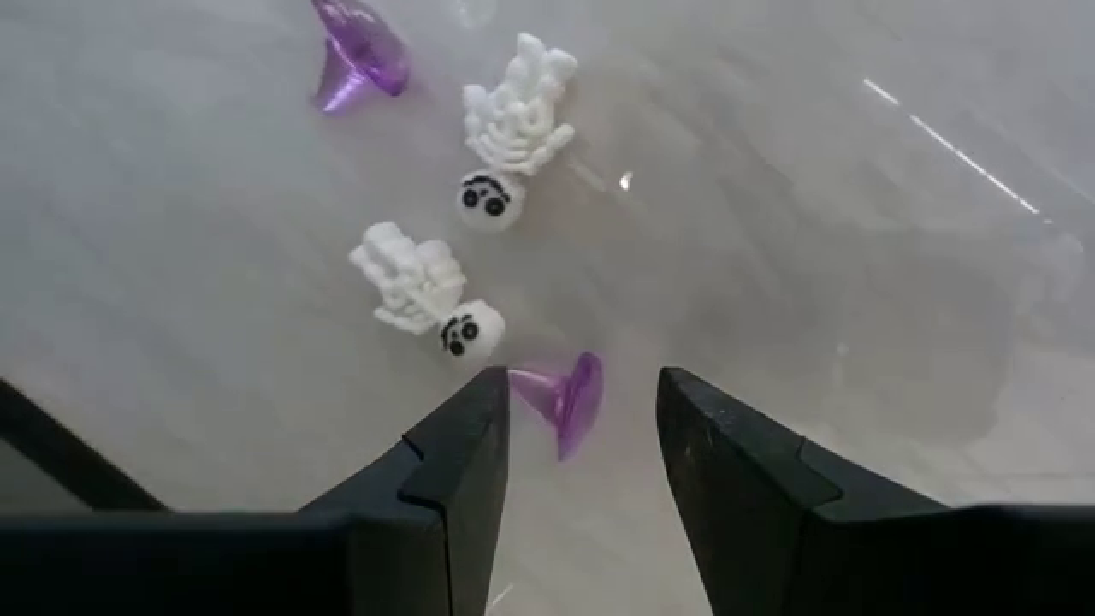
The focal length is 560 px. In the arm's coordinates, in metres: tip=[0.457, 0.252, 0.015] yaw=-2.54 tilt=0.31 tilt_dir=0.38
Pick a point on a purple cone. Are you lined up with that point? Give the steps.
Purple cone: pixel (563, 402)
Going straight down, the gripper lands at: (603, 385)
Gap right in the picture: about -0.008 m
Gap up in the picture: about -0.004 m
Picture right, in the arm's axes = (cos(yaw), sin(yaw)) = (cos(-2.54), sin(-2.54)) = (-0.824, -0.566)
Picture up, in the arm's axes = (-sin(yaw), cos(yaw)) = (0.566, -0.824)
Move = gap right * picture right + gap up * picture up = -0.008 * (-0.824, -0.566) + (-0.004) * (0.566, -0.824) = (0.004, 0.008) m
New position = tip + move = (0.457, 0.252) + (0.004, 0.008) = (0.461, 0.260) m
Distance to move = sqrt(0.004^2 + 0.008^2) = 0.009 m
Lined up (within 0.02 m)? 0.009 < 0.02, so yes
